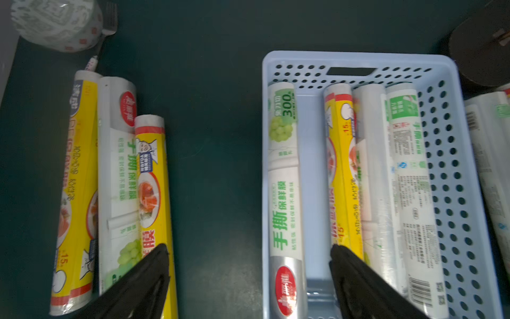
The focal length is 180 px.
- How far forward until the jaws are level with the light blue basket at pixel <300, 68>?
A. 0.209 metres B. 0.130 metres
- A
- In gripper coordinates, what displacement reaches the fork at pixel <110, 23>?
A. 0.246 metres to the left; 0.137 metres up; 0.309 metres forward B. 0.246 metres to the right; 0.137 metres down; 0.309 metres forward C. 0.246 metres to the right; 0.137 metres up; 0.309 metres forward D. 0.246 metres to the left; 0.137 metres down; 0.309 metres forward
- A
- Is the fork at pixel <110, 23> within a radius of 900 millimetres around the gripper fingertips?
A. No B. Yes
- B
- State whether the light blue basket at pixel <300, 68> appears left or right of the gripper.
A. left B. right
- B
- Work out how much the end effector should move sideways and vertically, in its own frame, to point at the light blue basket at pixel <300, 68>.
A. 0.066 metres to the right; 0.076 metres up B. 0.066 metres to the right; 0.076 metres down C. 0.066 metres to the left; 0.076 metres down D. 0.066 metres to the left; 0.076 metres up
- A
